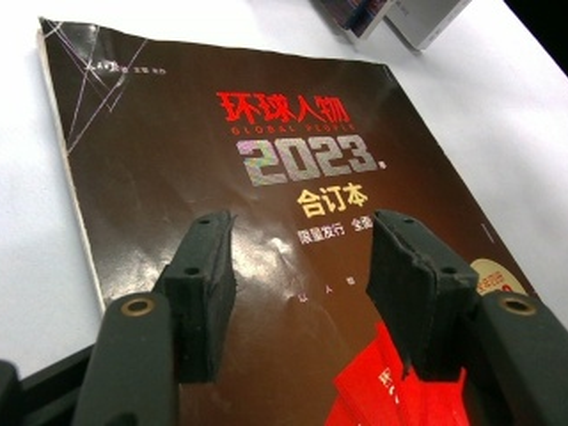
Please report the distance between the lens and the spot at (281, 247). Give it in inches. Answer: 6.0 in
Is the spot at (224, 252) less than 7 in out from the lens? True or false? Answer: true
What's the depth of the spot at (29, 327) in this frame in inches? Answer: 4.1 in
